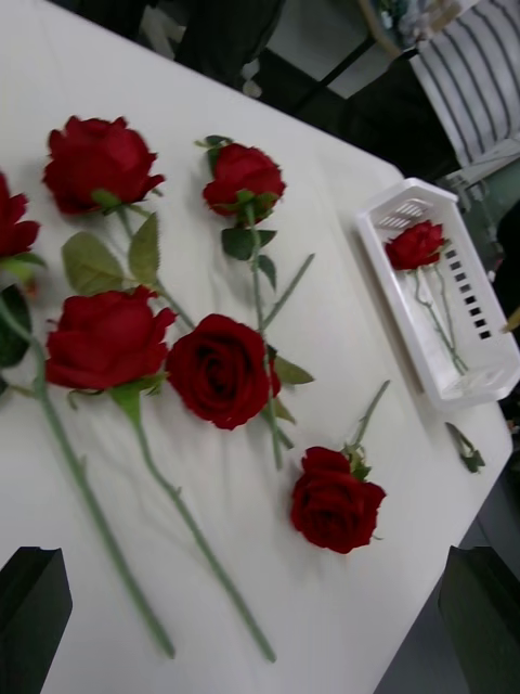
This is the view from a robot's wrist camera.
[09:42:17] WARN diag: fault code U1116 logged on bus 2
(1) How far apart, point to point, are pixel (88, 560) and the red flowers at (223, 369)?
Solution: ~15.8 cm
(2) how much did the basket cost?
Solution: i can't tell the basket's price from a photo.
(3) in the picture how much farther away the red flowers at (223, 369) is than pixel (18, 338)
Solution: ~6.2 cm
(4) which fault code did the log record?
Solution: the log recorded fault code U1116.
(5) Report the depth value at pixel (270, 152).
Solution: ~61.7 cm
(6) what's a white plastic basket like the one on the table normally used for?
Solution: holding or carrying small items
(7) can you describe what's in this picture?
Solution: several red roses with green stems lie on a white table, with another in a white plastic basket, and dark gripper fingers show at the bottom corners.
